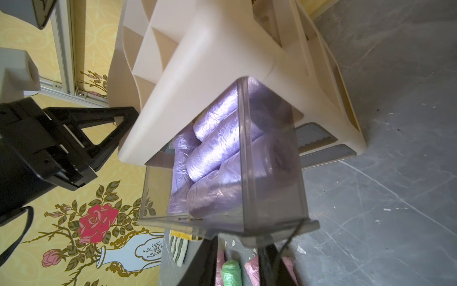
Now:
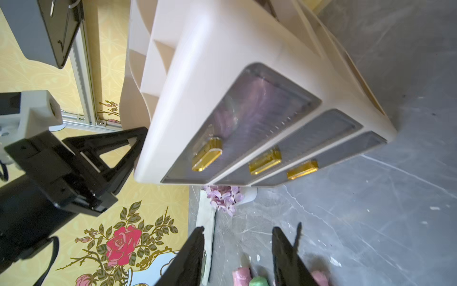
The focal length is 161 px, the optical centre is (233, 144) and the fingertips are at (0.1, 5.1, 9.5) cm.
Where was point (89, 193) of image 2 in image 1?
[71, 167]
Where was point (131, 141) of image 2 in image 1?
[117, 119]
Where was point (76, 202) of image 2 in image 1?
[57, 175]
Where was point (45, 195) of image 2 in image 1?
[26, 164]
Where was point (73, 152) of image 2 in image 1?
[55, 124]
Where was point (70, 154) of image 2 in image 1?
[52, 125]
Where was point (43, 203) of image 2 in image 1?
[18, 171]
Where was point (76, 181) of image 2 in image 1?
[56, 153]
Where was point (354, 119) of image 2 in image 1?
[330, 133]
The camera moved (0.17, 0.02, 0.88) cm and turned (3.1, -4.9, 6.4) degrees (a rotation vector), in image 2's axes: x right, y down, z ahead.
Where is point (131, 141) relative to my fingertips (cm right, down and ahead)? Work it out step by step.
Same point in image 1: (117, 119)
Lens distortion: small
With the camera's turn undone = (117, 119) rotated by (-3.1, 4.9, -6.4) degrees = (136, 141)
Parallax in x = 136 - 131 = 5 px, too small to triangulate
Depth by eye ≈ 19.4 cm
Right of the camera = (x - centre x) * depth / focal length = (131 - 233) * 19.4 / 161 = -12.3 cm
Down from the camera = (y - centre y) * depth / focal length = (141 - 144) * 19.4 / 161 = -0.4 cm
Offset = (right, down, depth) - fingertips = (-12.3, -0.4, 19.4) - (0.1, 5.1, 9.5) = (-12.4, -5.5, 9.9) cm
Between the fingers? no
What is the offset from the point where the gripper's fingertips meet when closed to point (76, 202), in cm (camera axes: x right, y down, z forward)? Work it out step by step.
Same point in image 1: (57, 175)
Lens distortion: small
With the camera's turn undone = (57, 175) rotated by (-3.1, 4.9, -6.4) degrees = (87, 199)
Parallax in x = 87 - 76 = 11 px
Pixels from centre = 87 - 233 = -146 px
Depth = (focal length * move right - pixels from centre * move ahead) / parallax = (161 * 0.17 - (-146) * 0.88) / 11 = (27.37 - (-128.48)) / 11 = 155.85 / 11 = 14.2 cm
Right of the camera ≈ -13.9 cm
Down from the camera ≈ 4.8 cm
Offset = (right, down, depth) - fingertips = (-13.9, 4.8, 14.2) - (0.1, 5.1, 9.5) = (-14.0, -0.3, 4.7) cm
Between the fingers? no
